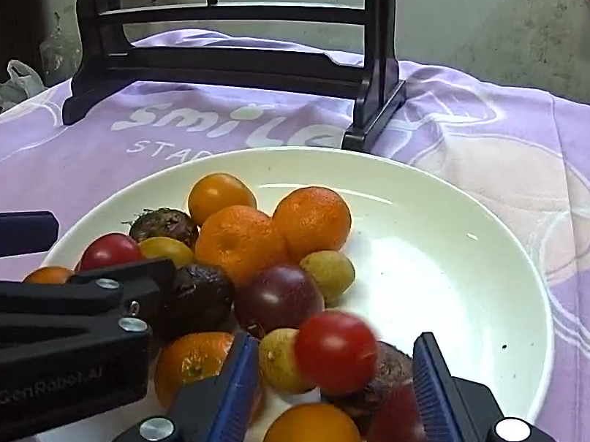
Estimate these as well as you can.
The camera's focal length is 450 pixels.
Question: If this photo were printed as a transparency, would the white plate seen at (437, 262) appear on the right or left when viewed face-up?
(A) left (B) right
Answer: (B)

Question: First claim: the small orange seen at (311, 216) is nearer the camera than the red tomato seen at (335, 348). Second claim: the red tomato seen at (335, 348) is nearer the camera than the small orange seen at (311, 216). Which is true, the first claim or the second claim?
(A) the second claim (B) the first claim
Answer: (A)

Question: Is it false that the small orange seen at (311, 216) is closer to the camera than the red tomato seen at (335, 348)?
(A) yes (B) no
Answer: (A)

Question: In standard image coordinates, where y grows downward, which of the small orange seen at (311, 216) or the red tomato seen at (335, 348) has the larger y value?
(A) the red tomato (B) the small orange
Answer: (A)

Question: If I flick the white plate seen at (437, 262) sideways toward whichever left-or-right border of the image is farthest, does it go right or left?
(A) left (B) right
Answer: (A)

